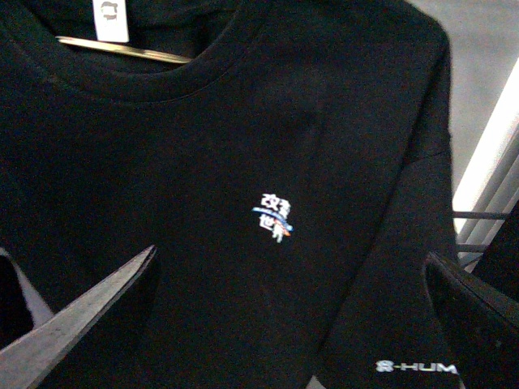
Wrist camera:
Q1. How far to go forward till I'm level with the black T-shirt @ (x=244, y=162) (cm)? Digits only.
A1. 14.3

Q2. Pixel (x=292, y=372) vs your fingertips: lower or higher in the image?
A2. lower

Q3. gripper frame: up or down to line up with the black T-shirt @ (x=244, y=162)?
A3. down

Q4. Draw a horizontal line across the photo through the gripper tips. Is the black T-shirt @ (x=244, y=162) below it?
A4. no

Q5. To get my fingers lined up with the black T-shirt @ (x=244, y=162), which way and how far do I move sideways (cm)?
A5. left by 2.1

